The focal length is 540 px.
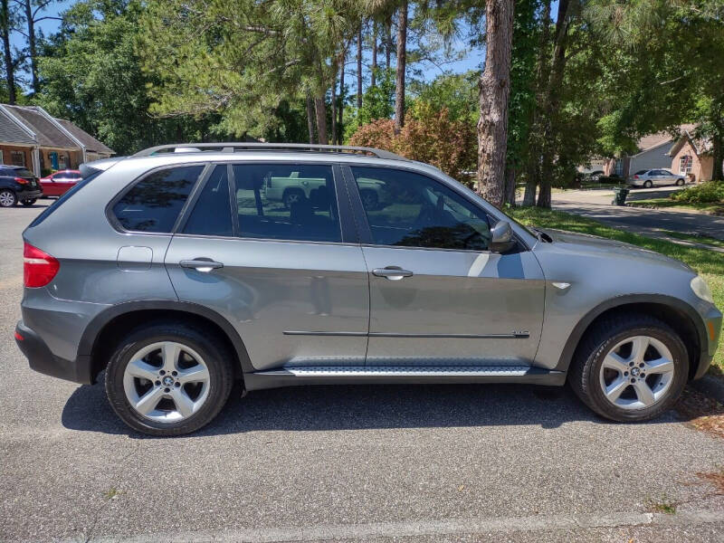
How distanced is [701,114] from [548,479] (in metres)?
34.4

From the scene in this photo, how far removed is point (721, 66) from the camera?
16844 millimetres

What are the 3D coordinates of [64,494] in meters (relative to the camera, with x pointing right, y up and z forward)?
(-1.63, -1.23, 2.98)

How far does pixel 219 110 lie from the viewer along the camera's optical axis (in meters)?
18.4

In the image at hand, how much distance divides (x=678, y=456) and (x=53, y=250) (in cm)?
419

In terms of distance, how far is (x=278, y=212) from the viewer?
145 inches

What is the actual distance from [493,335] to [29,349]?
3.07 m

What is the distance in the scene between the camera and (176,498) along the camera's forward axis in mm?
2965

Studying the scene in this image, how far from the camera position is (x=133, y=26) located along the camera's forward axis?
4438cm

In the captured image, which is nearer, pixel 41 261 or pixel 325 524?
pixel 325 524

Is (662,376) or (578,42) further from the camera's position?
(578,42)

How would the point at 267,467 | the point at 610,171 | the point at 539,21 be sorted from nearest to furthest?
the point at 267,467 < the point at 539,21 < the point at 610,171

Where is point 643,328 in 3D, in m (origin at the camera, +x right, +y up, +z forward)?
(1.94, -0.40, 3.74)

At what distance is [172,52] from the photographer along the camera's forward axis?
1927 cm

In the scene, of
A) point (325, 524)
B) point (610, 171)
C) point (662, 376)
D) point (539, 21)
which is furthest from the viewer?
point (610, 171)

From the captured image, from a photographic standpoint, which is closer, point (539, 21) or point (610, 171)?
point (539, 21)

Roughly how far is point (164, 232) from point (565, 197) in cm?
3904

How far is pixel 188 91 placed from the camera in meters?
18.0

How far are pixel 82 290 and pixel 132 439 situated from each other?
1.04 meters

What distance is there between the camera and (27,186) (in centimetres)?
2225

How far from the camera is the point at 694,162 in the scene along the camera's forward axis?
174 ft

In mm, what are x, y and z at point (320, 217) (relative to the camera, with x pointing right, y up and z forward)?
(-280, 366, 3691)

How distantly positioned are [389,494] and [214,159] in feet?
7.95
